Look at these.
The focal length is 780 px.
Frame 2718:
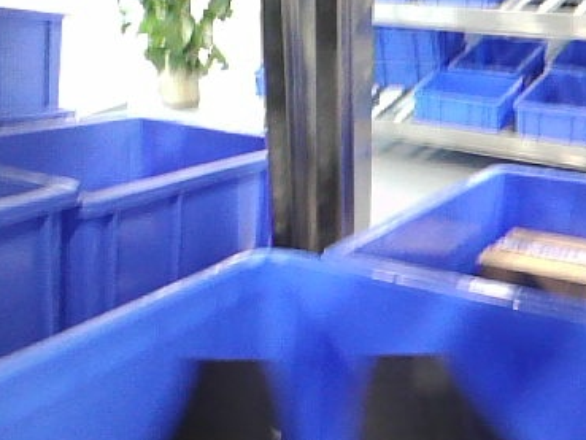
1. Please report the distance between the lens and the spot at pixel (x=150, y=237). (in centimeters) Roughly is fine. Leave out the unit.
79
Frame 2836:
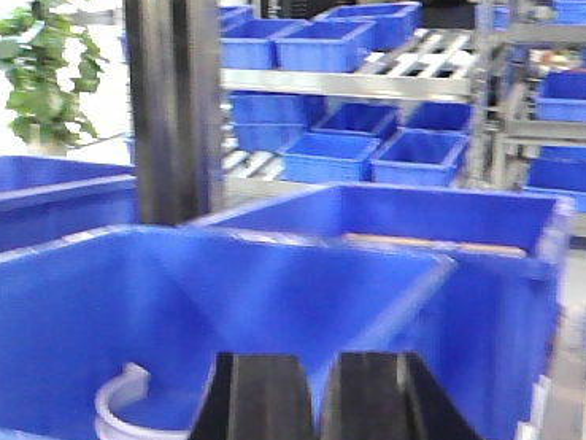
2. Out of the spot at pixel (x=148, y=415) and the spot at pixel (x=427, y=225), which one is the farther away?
spot at pixel (x=427, y=225)
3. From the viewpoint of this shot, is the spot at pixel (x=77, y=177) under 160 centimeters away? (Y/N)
Y
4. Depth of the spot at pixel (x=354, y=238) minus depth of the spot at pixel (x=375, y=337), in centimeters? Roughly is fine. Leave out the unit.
62
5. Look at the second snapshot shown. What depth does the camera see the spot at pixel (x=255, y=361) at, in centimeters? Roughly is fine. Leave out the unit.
11
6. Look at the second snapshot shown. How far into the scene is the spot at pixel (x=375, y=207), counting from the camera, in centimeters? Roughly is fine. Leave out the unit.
107
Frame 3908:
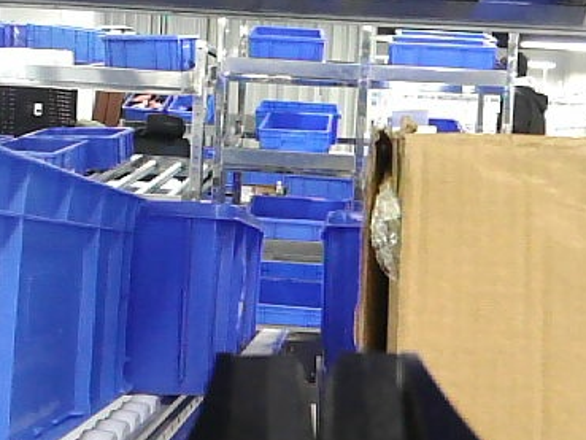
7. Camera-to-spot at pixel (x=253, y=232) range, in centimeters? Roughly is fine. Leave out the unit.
88
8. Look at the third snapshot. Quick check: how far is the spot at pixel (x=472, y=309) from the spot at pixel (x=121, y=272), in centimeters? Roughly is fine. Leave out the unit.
34
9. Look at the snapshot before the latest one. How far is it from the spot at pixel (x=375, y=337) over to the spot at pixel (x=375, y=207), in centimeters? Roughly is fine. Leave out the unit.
64
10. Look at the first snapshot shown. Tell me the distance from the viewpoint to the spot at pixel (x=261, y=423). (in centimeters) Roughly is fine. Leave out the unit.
10
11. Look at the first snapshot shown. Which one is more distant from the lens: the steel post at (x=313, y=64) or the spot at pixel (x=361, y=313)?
steel post at (x=313, y=64)
